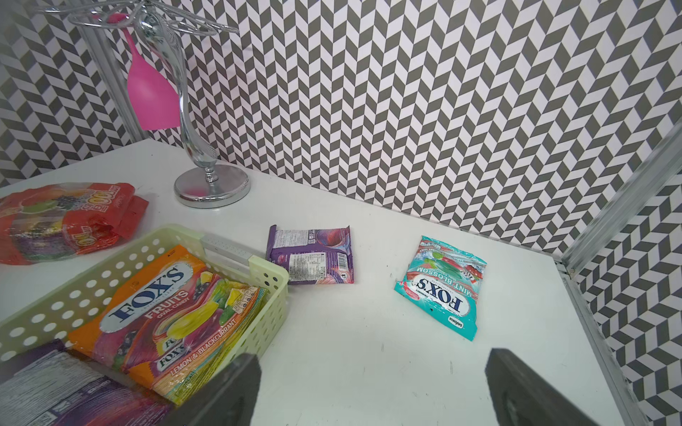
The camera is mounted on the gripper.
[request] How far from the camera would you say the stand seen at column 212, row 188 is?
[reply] The camera is separated from the stand seen at column 212, row 188 by 54.2 centimetres.
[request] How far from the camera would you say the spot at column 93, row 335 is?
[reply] The camera is separated from the spot at column 93, row 335 by 28.4 centimetres.
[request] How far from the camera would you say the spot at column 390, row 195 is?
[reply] The camera is separated from the spot at column 390, row 195 by 59.9 centimetres.
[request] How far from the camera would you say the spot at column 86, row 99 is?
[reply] The camera is separated from the spot at column 86, row 99 by 58.7 centimetres.
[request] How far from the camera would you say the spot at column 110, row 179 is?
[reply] The camera is separated from the spot at column 110, row 179 by 56.3 centimetres.
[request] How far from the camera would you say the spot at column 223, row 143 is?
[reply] The camera is separated from the spot at column 223, row 143 by 64.2 centimetres.
